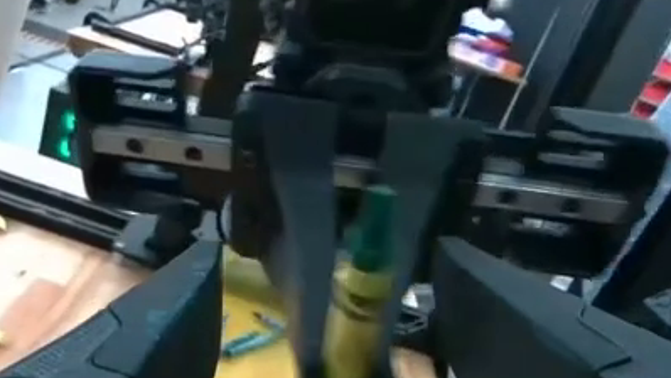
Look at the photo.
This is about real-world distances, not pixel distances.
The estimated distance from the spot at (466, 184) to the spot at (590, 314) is 3.4 in.
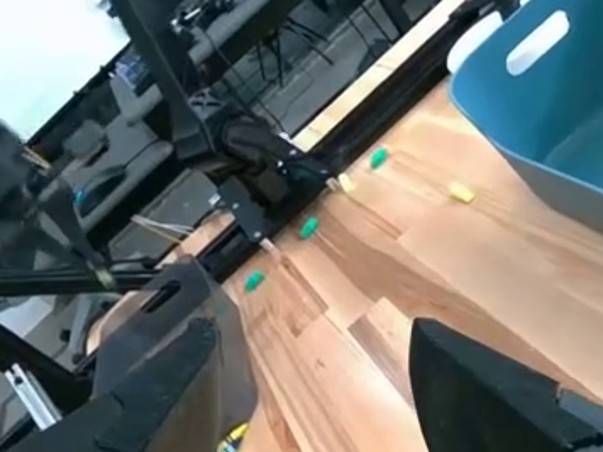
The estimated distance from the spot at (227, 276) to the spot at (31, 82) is 108.2 in.
